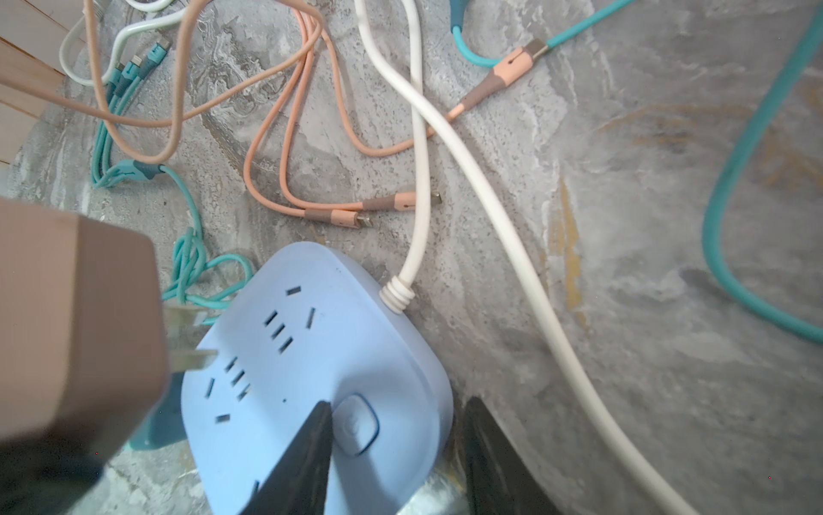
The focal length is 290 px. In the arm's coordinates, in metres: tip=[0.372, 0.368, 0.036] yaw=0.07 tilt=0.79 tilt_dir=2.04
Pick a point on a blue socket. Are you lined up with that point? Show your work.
Blue socket: pixel (320, 340)
Where the gripper would land if lowered vertically: (388, 416)
Offset right in the picture ~ -0.025 m
Offset up in the picture ~ 0.023 m
Picture right, in the arm's axes = (cos(yaw), sin(yaw)) = (cos(0.07), sin(0.07)) = (0.998, 0.070)
Picture up, in the arm's axes = (-sin(yaw), cos(yaw)) = (-0.070, 0.998)
Move = offset right * picture right + offset up * picture up = -0.025 * (0.998, 0.070) + 0.023 * (-0.070, 0.998) = (-0.027, 0.021) m
New position = tip + move = (0.372, 0.368) + (-0.027, 0.021) = (0.345, 0.389) m
Distance to move = sqrt((-0.027)**2 + 0.021**2) = 0.034 m
Lined up (within 0.02 m)? 0.034 >= 0.02, so no
